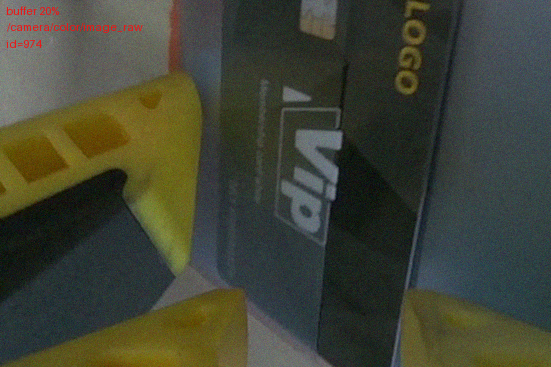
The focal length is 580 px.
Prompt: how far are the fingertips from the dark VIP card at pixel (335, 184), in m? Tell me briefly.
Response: Close to 0.034 m.

